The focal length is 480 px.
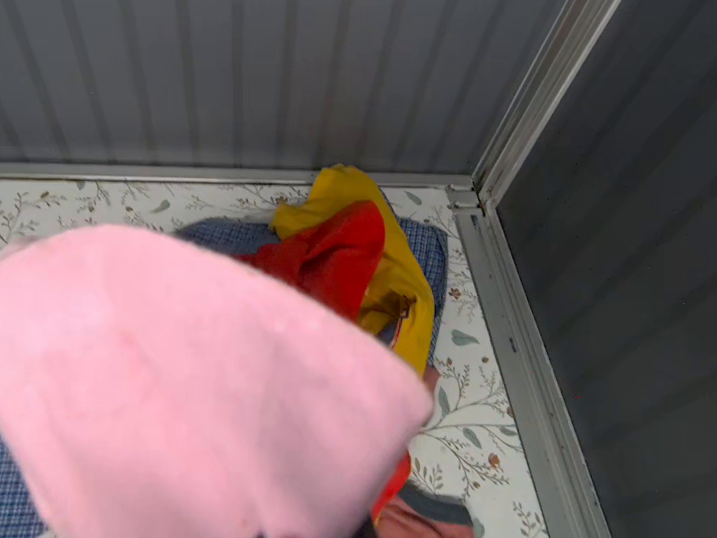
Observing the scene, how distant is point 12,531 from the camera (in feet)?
1.281

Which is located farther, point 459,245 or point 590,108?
point 459,245

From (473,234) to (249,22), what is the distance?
1.276ft

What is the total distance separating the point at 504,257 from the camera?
0.696m

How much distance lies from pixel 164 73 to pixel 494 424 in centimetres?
50.7

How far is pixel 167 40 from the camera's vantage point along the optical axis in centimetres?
48.3

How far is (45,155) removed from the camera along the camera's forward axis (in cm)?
59.3

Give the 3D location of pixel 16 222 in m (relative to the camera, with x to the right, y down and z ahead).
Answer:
(-0.401, -0.052, 0.530)

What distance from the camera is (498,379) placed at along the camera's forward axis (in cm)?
55.5

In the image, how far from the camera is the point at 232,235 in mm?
547

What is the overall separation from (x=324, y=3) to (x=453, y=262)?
329 mm

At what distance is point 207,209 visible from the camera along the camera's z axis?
23.22 inches

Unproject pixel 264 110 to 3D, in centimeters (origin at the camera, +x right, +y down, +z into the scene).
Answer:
(-12.1, -18.8, 58.2)

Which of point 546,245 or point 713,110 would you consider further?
point 546,245

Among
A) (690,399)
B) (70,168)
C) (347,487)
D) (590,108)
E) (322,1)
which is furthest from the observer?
(70,168)

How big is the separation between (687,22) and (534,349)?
0.372 metres

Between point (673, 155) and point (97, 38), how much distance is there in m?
0.570

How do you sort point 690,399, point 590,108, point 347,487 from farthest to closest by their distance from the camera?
point 590,108 > point 690,399 > point 347,487

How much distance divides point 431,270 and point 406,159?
187mm

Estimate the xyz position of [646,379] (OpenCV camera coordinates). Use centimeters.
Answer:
(26.3, 9.1, 48.3)

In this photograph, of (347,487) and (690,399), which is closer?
(347,487)

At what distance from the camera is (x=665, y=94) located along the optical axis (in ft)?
1.438

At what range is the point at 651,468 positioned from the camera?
1.599 feet
